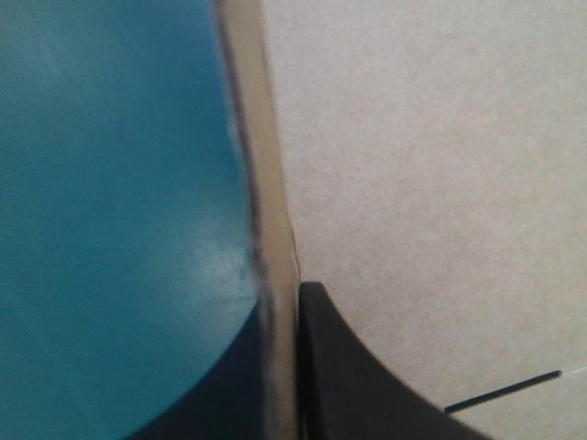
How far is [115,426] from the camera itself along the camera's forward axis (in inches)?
11.11

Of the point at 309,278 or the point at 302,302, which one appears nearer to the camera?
the point at 302,302

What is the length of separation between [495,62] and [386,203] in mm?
79

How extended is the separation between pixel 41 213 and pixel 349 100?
17.8 cm

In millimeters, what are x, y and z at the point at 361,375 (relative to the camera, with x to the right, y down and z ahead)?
(12, 29, 75)

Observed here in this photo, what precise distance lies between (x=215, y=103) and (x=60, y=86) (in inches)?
3.18

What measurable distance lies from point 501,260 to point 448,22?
11.4cm

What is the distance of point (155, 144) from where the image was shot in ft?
0.767

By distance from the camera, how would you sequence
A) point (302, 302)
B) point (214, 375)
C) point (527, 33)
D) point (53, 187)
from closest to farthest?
point (214, 375), point (302, 302), point (527, 33), point (53, 187)

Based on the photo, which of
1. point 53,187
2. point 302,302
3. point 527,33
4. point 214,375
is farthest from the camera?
point 53,187

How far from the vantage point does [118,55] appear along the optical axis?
225 mm

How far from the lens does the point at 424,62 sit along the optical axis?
0.205 meters

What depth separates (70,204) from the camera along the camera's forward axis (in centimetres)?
24.9

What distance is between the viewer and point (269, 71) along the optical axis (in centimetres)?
21.8

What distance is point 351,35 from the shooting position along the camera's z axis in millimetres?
207

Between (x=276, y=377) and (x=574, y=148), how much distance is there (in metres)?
0.188

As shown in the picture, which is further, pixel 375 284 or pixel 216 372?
pixel 375 284

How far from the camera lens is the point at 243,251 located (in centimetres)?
24.1

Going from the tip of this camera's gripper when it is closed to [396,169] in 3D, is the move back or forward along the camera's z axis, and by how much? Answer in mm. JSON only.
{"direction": "forward", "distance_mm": 98}

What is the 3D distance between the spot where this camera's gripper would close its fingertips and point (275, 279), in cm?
12.7

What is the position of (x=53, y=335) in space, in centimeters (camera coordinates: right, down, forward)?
(-14.0, 8.2, 27.3)

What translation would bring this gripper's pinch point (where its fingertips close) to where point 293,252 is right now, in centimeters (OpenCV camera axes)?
(0.0, -0.3, 11.6)

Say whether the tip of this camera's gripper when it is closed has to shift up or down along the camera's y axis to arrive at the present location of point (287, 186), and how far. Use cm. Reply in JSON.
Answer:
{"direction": "up", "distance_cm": 3.7}

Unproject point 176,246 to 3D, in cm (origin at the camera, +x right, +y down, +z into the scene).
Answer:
(-6.1, 2.6, 24.6)

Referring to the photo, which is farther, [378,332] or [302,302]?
[378,332]

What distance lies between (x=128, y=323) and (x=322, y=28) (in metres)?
0.192

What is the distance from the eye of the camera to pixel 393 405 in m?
0.066
